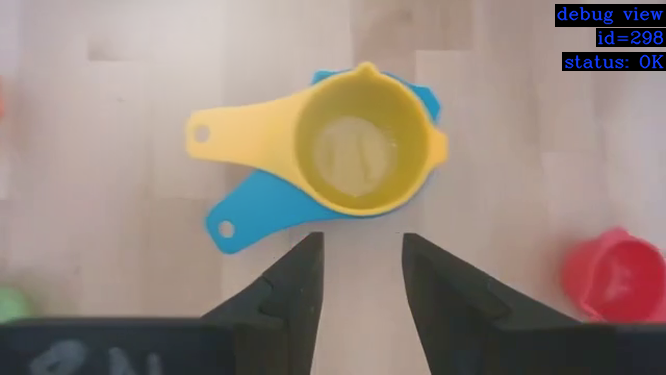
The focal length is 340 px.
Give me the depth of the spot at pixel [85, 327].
3.4 cm
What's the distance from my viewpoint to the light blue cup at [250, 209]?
19.5 cm
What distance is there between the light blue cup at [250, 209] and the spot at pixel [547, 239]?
19.9 cm
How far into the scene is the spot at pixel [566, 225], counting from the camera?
22.8 cm
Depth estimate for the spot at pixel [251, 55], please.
23.8 cm
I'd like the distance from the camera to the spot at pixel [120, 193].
22.4 cm
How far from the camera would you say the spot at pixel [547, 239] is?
22.9 cm
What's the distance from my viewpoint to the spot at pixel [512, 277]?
22.9 cm
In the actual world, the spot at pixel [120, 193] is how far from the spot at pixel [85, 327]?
22.3 cm
